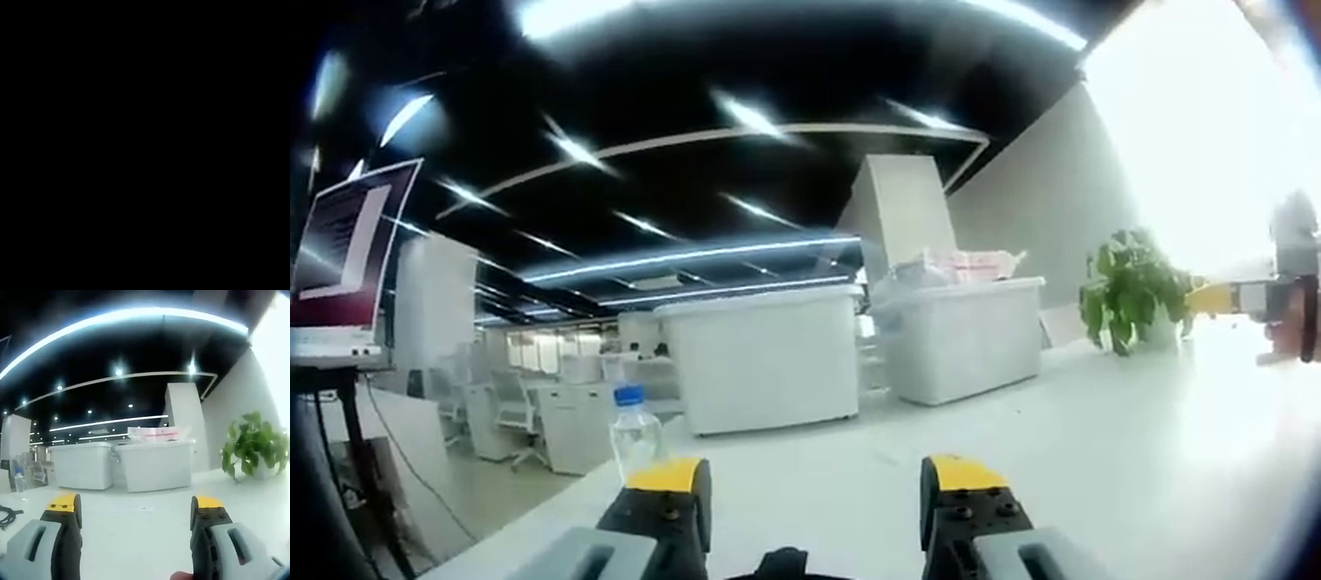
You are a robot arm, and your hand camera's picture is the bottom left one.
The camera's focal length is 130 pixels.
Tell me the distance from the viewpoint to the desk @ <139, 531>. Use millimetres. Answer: 238 millimetres
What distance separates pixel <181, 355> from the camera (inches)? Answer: 86.8 inches
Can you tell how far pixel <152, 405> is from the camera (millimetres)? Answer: 4237 millimetres
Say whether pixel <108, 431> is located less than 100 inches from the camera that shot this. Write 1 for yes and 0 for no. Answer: 0
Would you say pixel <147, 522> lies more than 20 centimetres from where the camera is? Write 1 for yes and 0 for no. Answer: 1
